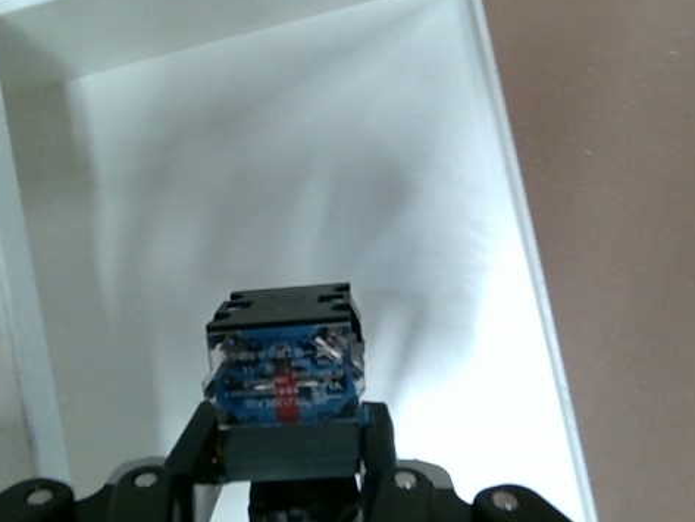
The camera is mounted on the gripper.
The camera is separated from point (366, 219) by 27.2 cm.
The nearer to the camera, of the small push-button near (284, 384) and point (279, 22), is the small push-button near (284, 384).
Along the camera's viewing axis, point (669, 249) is 28.0 cm out.
